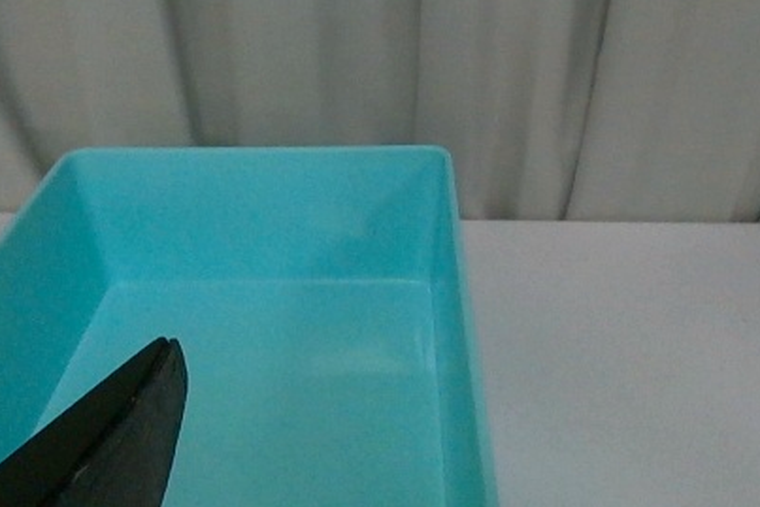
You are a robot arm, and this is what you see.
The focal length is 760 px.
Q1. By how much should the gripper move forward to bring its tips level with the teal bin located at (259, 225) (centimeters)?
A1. 33.6 centimeters

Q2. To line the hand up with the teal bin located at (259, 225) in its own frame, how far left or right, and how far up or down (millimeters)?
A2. 106 millimeters left, then 198 millimeters down

